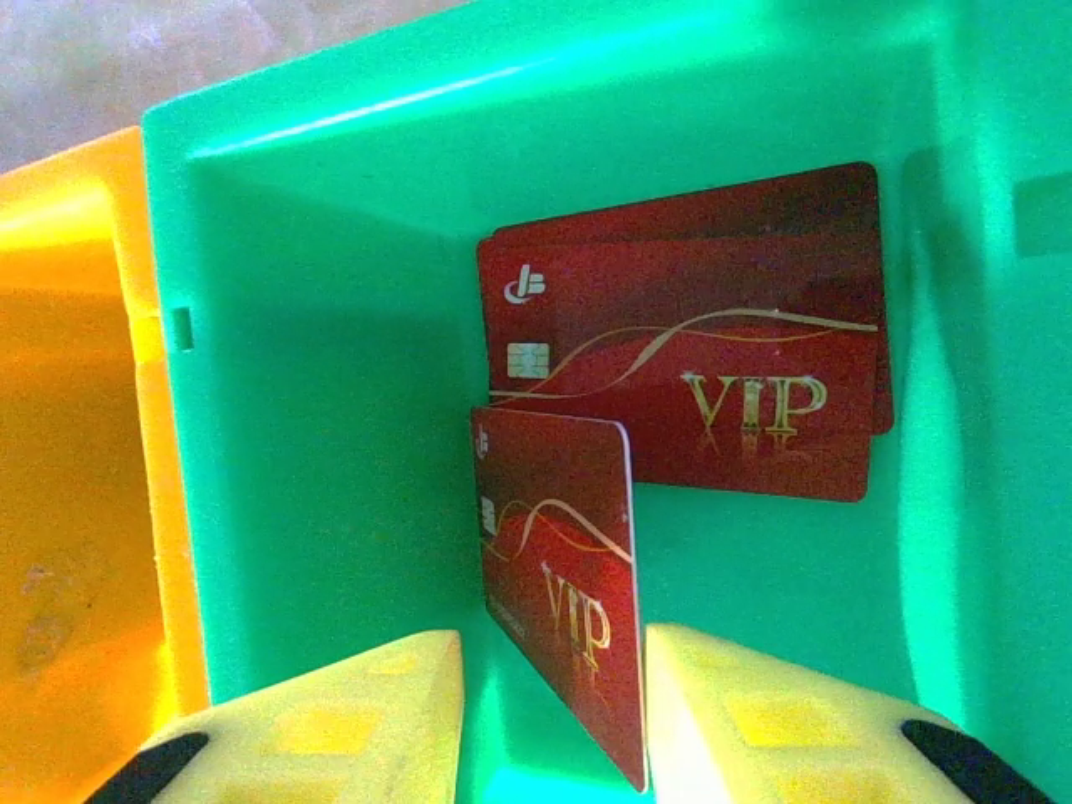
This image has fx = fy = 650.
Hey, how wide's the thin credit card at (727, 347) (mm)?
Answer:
about 53mm
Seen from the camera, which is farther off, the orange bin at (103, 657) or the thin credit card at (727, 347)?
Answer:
the orange bin
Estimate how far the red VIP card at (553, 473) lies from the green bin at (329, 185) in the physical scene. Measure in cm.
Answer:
about 6.6cm
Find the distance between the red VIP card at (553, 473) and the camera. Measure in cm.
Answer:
about 12.9cm
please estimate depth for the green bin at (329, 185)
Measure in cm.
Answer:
about 11.1cm
